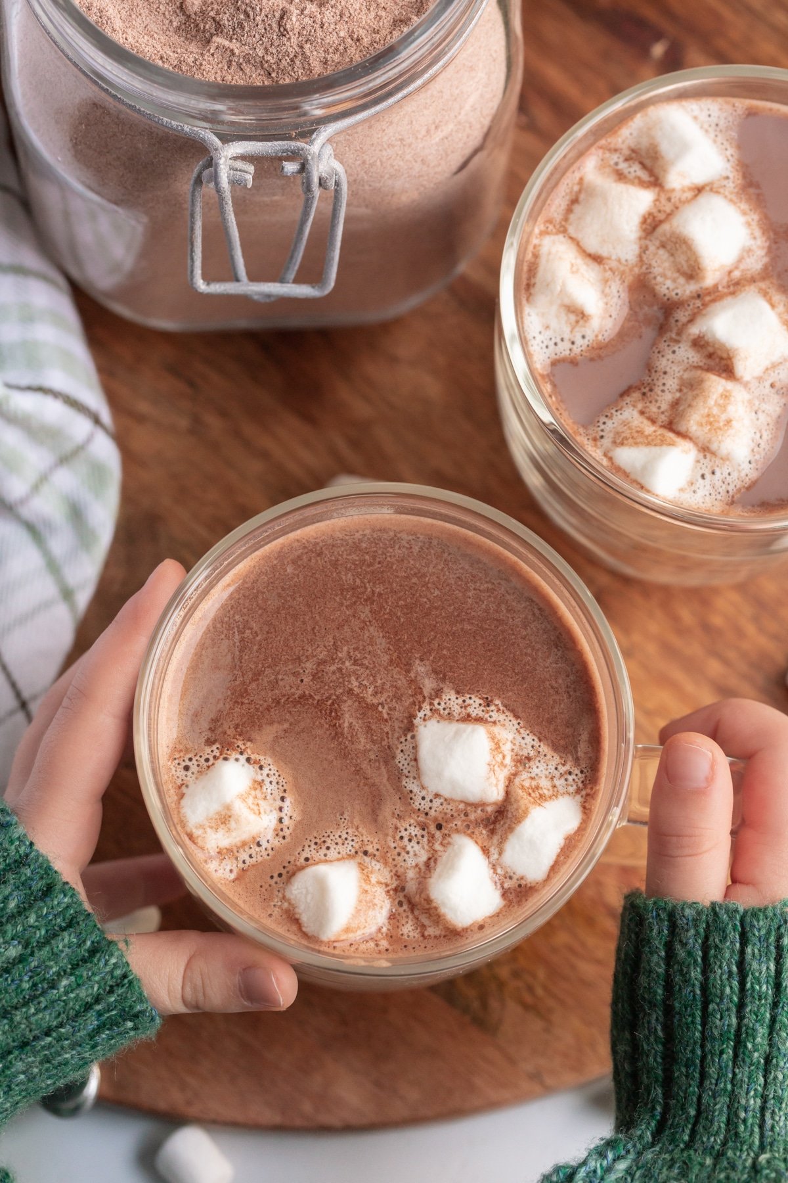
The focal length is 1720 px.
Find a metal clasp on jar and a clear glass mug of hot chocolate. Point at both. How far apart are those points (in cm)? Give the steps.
Metal clasp on jar: pixel (243, 177), depth ≈ 33.3 cm
Clear glass mug of hot chocolate: pixel (387, 733), depth ≈ 36.1 cm
Gap in the image plane ≈ 11.3 cm
Depth gap = 36.1 - 33.3 = 2.8 cm
Straight-line distance = √(gap in the image plane² + depth gap²) = √(11.3² + 2.8²) = 11.6 cm
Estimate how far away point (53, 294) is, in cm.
41.1
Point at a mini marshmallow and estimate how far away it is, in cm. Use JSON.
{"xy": [338, 900], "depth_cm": 34.8}
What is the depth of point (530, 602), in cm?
37.2
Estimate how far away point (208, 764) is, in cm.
36.3
